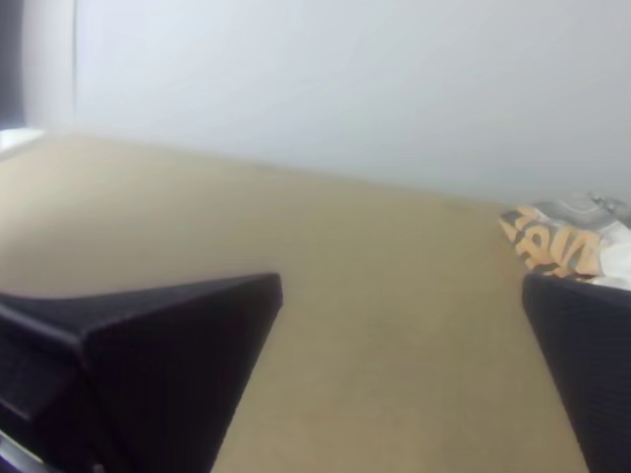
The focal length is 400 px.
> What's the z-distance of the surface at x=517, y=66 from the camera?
0.574 metres
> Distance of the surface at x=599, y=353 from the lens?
0.064 metres
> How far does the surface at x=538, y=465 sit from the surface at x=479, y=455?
0.036 metres
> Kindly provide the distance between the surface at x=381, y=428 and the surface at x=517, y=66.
0.624 metres
